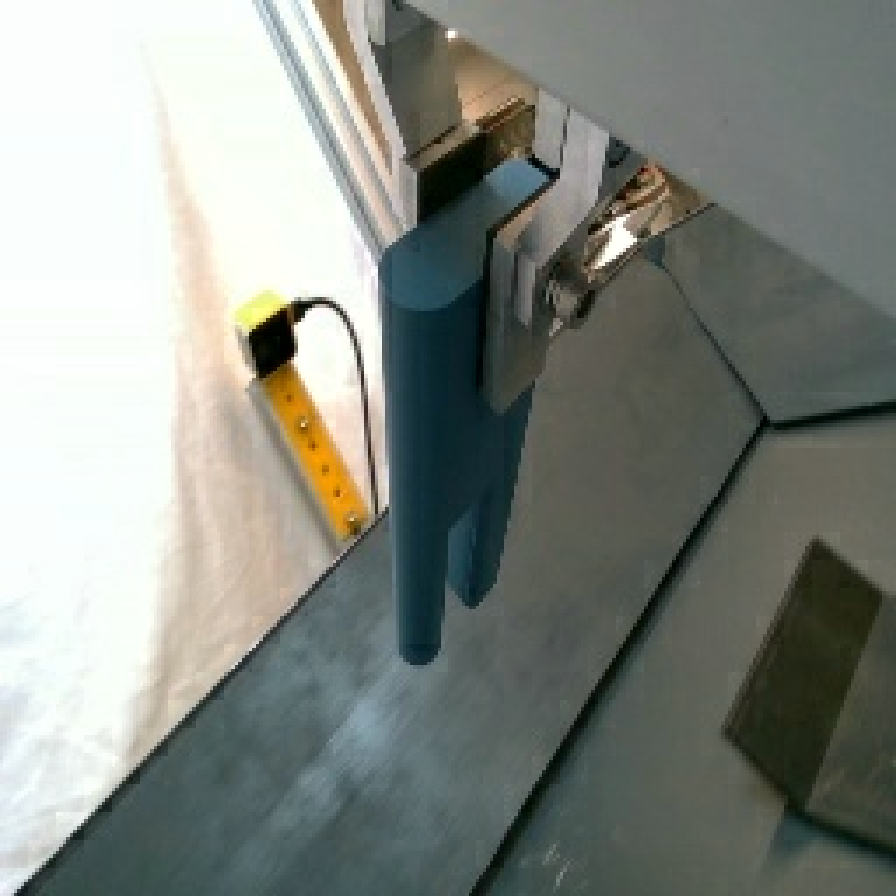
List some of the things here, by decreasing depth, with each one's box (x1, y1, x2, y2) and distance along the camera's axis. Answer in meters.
- yellow power strip: [259, 364, 368, 539], 0.505 m
- dark metal plate: [662, 206, 896, 424], 0.493 m
- dark metal plate: [32, 262, 760, 896], 0.371 m

